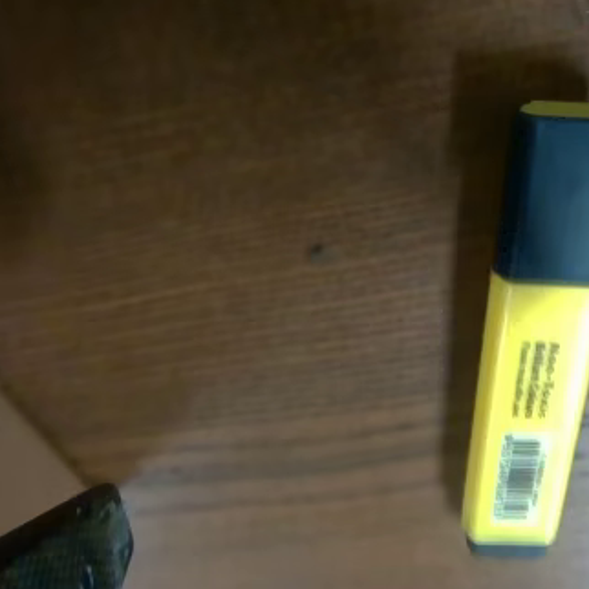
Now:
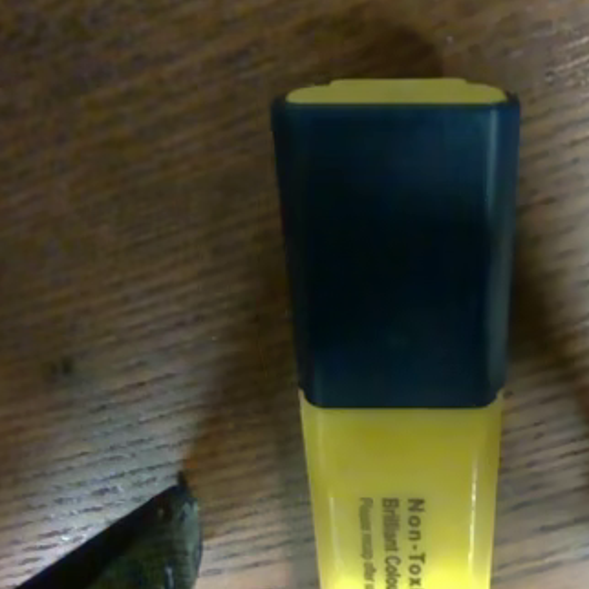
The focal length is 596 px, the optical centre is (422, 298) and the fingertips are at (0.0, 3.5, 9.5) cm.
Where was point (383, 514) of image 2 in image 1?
[534, 354]
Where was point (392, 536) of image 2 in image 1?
[537, 370]
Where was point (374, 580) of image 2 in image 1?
[520, 401]
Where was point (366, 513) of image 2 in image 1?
[525, 352]
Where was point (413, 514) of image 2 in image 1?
[552, 355]
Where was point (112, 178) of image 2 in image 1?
[390, 133]
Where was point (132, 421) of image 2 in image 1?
[354, 291]
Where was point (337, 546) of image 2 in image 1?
[500, 376]
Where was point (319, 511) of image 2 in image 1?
[491, 351]
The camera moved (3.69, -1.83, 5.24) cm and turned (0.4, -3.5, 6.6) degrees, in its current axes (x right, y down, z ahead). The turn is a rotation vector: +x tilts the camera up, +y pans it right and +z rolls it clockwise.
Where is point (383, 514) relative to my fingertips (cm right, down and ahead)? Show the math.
Same point in image 1: (534, 354)
Lens distortion: small
Without the rotation = (534, 354) rotated by (-0.4, 3.5, -6.6) degrees = (578, 343)
Disparity in x = 578 - 383 = 195 px
Pixels from centre = 578 - 422 = 156 px
Depth = (focal length · move right - pixels from centre · move ahead) / disparity = (596 · 3.69 - 156 · 5.24) / 195 = (2199.24 - 817.44) / 195 = 1381.8 / 195 = 7.1 cm
Right of the camera = (x - centre x) · depth / focal length = (383 - 422) · 7.1 / 596 = -0.5 cm
Down from the camera = (y - centre y) · depth / focal length = (514 - 298) · 7.1 / 596 = 2.6 cm
Offset = (right, down, depth) - fingertips = (-0.5, 2.6, 7.1) - (0.0, 3.5, 9.5) = (-0.5, -0.9, -2.4) cm
Between the fingers? no
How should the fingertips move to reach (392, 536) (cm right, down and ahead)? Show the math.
Same point in image 1: (537, 370)
Lens distortion: small
Without the rotation = (537, 370) rotated by (-0.4, 3.5, -6.6) degrees = (583, 359)
Disparity in x = 583 - 392 = 191 px
Pixels from centre = 583 - 422 = 161 px
Depth = (focal length · move right - pixels from centre · move ahead) / disparity = (596 · 3.69 - 161 · 5.24) / 191 = (2199.24 - 843.64) / 191 = 1355.6 / 191 = 7.1 cm
Right of the camera = (x - centre x) · depth / focal length = (392 - 422) · 7.1 / 596 = -0.4 cm
Down from the camera = (y - centre y) · depth / focal length = (536 - 298) · 7.1 / 596 = 2.8 cm
Offset = (right, down, depth) - fingertips = (-0.4, 2.8, 7.1) - (0.0, 3.5, 9.5) = (-0.4, -0.7, -2.4) cm
Between the fingers? maybe
